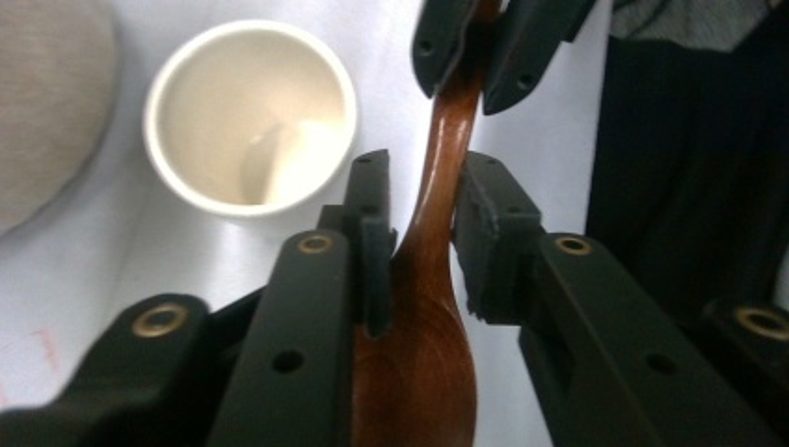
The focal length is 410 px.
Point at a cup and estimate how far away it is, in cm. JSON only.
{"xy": [250, 116], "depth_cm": 16.5}
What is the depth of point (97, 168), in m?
0.188
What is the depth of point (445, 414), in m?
0.094
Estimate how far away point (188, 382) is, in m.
0.055
